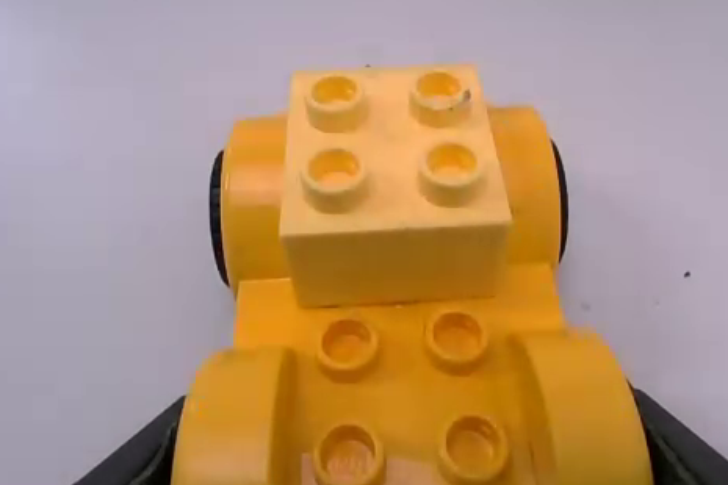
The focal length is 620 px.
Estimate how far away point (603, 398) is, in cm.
7.2
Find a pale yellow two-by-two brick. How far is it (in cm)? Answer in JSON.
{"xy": [396, 213], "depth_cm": 8.2}
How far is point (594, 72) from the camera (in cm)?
16.6
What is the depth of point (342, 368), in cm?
8.3
